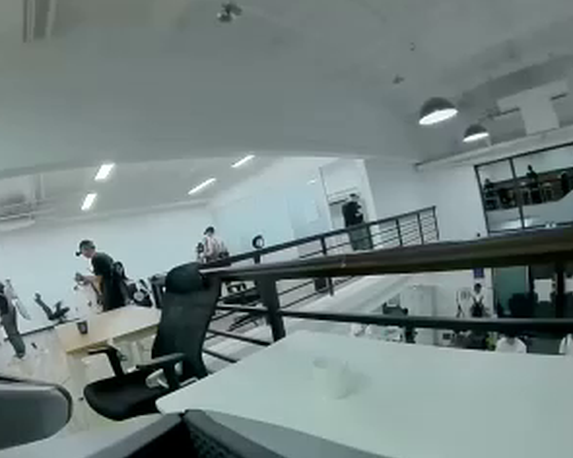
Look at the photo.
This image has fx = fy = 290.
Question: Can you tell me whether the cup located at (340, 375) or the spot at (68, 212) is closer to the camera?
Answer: The cup located at (340, 375).

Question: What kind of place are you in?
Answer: An indoor office or workshop, on an upper level

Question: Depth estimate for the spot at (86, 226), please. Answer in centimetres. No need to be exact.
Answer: 482 centimetres.

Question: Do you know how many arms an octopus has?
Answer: Eight

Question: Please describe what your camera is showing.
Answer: It's a tilted view of a bright, white-walled workspace, with an empty black chair by a table in front, a railing overlooking a lower floor, and people standing in the background.

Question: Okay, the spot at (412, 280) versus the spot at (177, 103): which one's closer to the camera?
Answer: The spot at (177, 103).

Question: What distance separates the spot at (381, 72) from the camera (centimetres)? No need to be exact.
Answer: 431 centimetres.

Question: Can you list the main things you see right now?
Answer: I see white tables, a black office chair, a dark metal railing, hanging lamps and several people.

